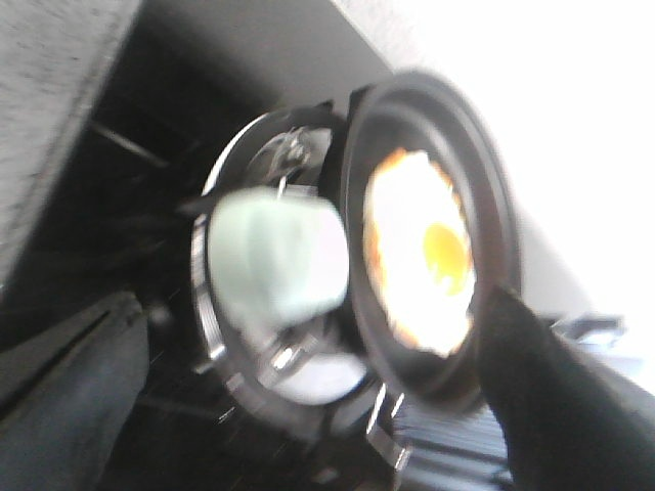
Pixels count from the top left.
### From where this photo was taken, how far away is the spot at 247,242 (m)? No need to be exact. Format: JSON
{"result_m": 0.16}

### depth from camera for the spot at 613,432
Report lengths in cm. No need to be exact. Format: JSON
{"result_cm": 7}

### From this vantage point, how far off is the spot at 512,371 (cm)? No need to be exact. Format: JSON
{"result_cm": 9}

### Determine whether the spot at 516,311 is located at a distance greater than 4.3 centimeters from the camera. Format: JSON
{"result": true}

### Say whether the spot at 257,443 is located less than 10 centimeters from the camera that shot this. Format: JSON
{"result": false}

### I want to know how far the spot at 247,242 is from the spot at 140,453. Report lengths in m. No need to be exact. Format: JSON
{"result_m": 0.12}

